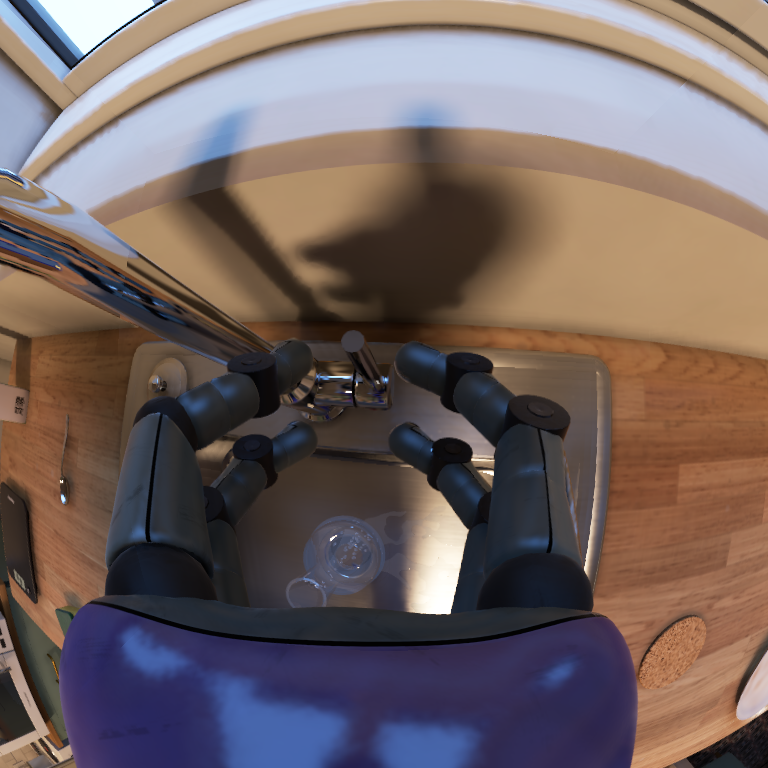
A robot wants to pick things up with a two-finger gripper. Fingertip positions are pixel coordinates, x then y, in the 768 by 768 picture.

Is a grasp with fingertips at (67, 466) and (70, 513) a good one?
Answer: Yes

